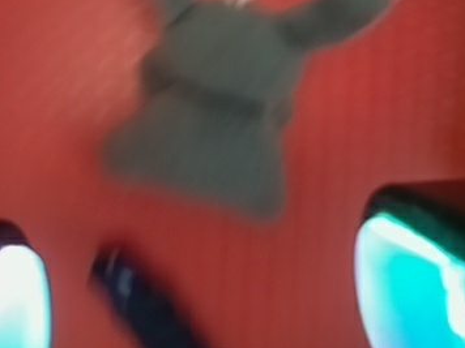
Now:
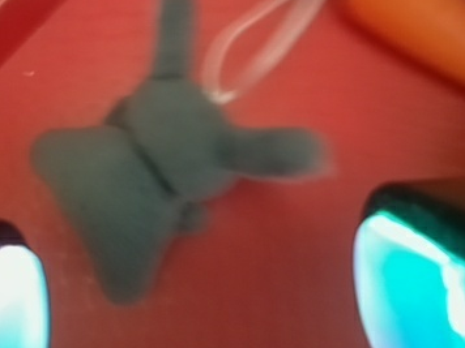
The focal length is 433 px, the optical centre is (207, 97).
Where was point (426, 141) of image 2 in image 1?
[464, 22]
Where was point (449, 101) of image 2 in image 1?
out of view
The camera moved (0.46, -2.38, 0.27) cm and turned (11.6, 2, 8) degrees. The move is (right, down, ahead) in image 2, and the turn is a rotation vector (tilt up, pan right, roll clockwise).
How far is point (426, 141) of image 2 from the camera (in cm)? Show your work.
In image 1: (464, 22)
Lens distortion: too large to triangulate
Depth by eye ≈ 15.3 cm
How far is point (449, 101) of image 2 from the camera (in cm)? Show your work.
In image 1: out of view, so can't triangulate
Depth by eye ≈ 15.6 cm
